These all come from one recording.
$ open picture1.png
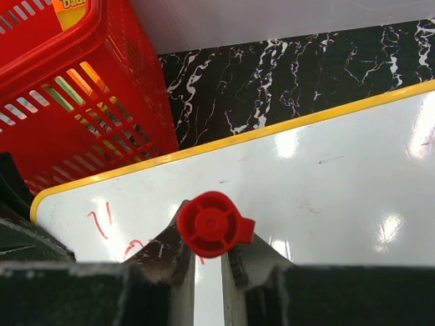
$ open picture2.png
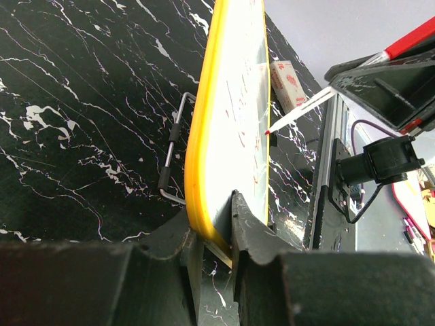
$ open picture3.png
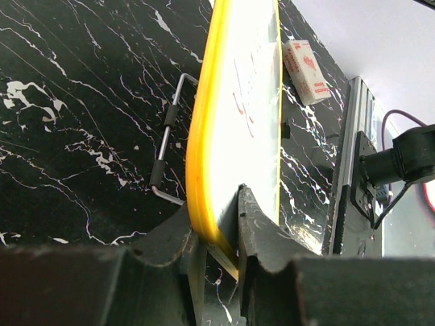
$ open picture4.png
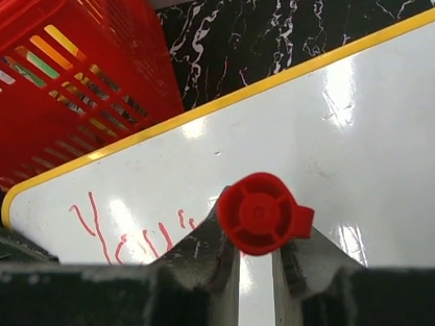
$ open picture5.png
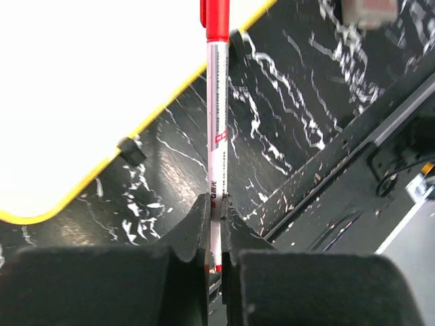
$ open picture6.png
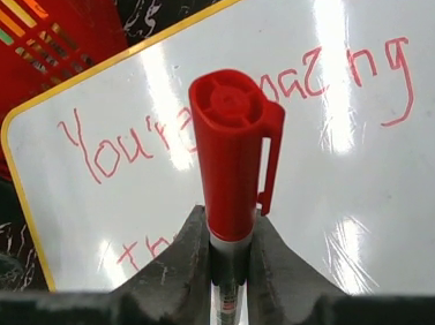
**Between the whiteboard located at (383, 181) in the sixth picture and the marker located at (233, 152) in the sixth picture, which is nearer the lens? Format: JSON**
{"value": "marker"}

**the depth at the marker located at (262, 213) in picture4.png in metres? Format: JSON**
{"value_m": 0.083}

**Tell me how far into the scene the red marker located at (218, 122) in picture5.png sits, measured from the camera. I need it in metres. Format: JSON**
{"value_m": 0.131}

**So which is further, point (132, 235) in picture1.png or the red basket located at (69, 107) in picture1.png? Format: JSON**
{"value": "red basket located at (69, 107) in picture1.png"}

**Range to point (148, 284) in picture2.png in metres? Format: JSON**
{"value_m": 0.046}

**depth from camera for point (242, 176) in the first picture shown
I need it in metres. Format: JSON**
{"value_m": 0.216}

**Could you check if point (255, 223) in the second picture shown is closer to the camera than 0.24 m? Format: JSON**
{"value": true}

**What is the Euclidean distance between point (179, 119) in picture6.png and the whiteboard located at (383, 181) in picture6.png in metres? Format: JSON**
{"value_m": 0.144}

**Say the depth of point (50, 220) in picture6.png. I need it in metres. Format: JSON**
{"value_m": 0.371}

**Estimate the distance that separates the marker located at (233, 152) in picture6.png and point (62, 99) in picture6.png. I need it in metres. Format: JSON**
{"value_m": 0.312}

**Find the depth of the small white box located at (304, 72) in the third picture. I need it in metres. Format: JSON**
{"value_m": 0.525}

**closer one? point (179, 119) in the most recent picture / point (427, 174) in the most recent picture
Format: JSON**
{"value": "point (427, 174) in the most recent picture"}

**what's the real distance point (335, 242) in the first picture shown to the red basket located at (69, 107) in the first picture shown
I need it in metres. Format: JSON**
{"value_m": 0.301}

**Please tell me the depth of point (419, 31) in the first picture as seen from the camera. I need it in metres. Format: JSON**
{"value_m": 0.443}

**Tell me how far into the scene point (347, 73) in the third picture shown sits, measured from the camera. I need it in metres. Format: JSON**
{"value_m": 0.805}

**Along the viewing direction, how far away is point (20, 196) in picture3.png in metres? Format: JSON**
{"value_m": 0.214}

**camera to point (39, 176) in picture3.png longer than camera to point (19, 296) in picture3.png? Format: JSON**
{"value": true}

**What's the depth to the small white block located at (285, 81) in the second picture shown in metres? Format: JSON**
{"value_m": 0.521}

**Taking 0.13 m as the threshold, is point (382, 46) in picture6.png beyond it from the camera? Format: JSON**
{"value": true}

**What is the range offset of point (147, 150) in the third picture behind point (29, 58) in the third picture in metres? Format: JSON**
{"value_m": 0.050}

